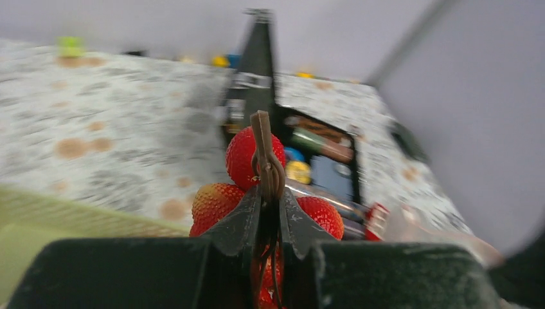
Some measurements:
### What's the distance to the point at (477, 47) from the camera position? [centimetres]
Close to 71.7 centimetres.

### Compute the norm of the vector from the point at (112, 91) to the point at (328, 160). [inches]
Roughly 17.8 inches in a straight line.

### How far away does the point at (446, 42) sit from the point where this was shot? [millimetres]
I'd estimate 780 millimetres.

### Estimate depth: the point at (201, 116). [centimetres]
Roughly 56.8 centimetres.

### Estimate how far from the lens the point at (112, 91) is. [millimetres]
513 millimetres, roughly.

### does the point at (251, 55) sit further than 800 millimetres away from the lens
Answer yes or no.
No

